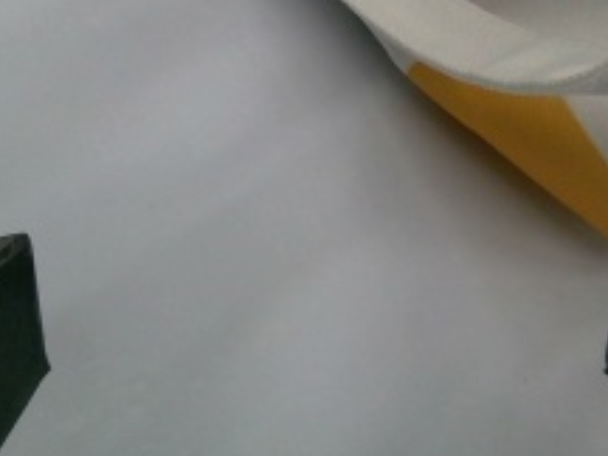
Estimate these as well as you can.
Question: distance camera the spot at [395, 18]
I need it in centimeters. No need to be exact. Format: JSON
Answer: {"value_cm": 18}

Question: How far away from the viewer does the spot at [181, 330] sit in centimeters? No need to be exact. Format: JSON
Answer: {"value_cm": 17}

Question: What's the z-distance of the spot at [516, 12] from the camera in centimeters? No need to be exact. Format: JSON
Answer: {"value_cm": 18}

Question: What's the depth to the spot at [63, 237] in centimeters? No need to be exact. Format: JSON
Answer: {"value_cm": 17}

